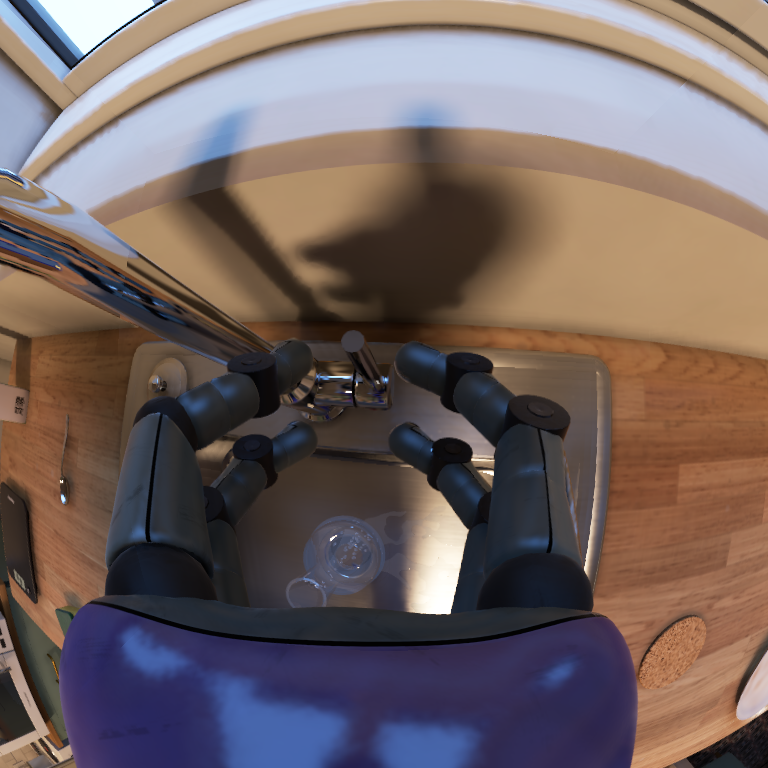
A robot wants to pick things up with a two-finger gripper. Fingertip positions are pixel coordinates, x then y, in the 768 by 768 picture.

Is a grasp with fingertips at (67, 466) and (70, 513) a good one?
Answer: Yes

